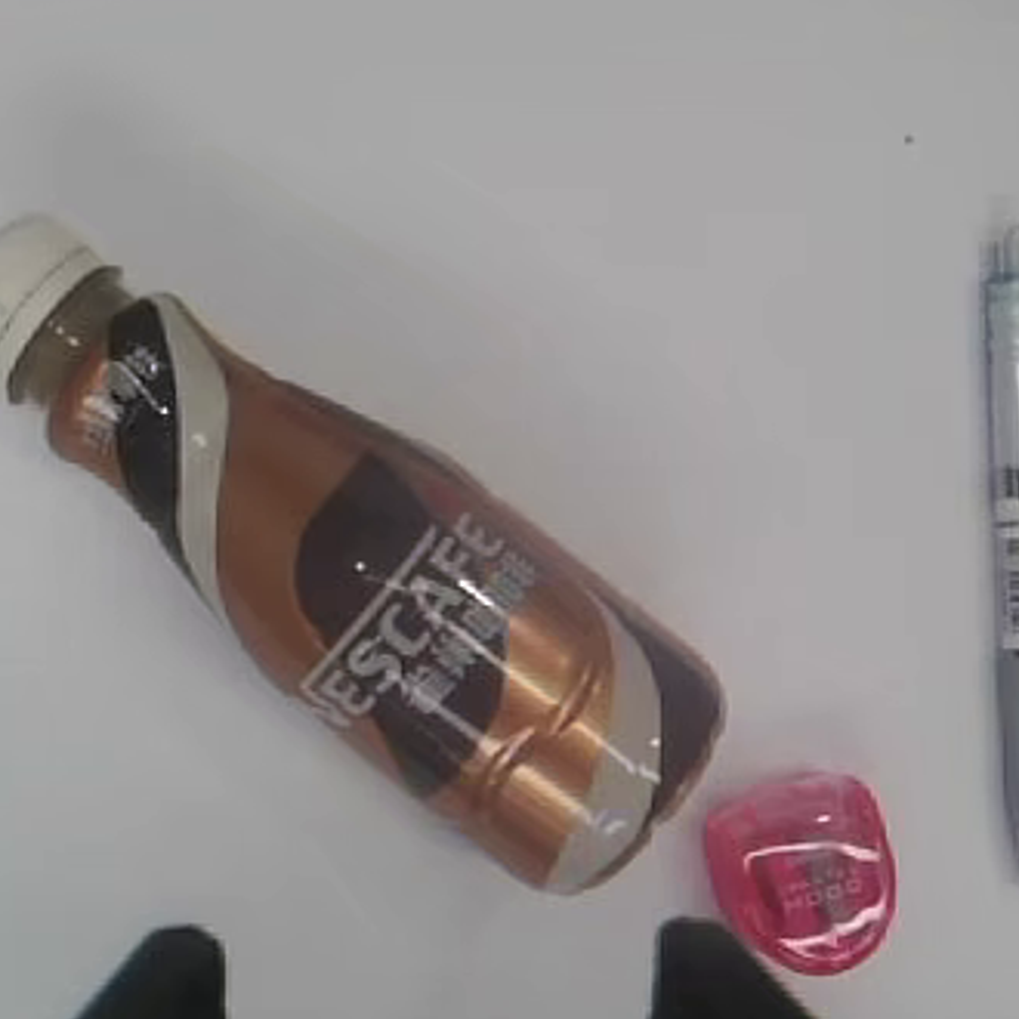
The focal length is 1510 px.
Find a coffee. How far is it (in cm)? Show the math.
Position in the image: (350, 597)
Edge pixels: (240, 640), (401, 437)
Apparent size = √((401 − 240)² + (640 − 437)²) = 259 px
Actual size ≈ 4.9 cm
Distance from the camera = focal length × actual size ÷ apparent size = 1510 × 4.9 ÷ 259 = 28.6 cm
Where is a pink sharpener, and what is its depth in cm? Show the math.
Position in the image: (801, 863)
Edge pixels: (778, 777), (828, 975)
Apparent size = √((828 − 778)² + (975 − 777)²) = 204 px
Actual size ≈ 4.3 cm
Distance from the camera = focal length × actual size ÷ apparent size = 1510 × 4.3 ÷ 204 = 31.8 cm
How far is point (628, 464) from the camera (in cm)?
33.7
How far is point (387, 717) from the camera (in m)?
0.282
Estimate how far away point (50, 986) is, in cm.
32.6
